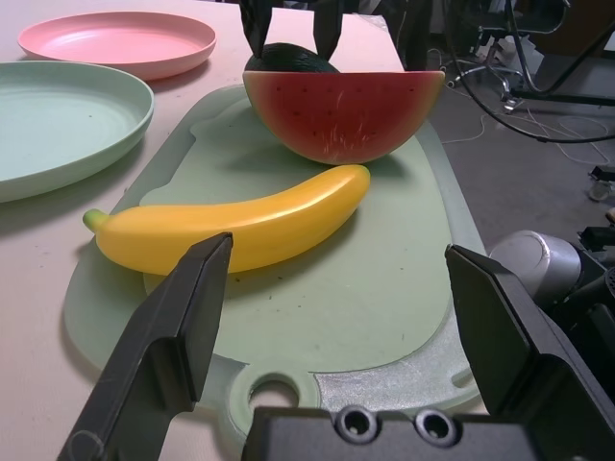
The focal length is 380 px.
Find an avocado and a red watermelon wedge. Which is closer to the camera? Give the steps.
Avocado: pixel (281, 57), depth ≈ 29.9 cm
Red watermelon wedge: pixel (338, 119), depth ≈ 25.2 cm
Compare the depths: 25.2 < 29.9
Closer to the camera: red watermelon wedge
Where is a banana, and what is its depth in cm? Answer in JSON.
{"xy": [274, 228], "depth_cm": 18.4}
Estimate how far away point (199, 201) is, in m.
0.244
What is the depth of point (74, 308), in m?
0.179
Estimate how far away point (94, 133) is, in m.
0.293
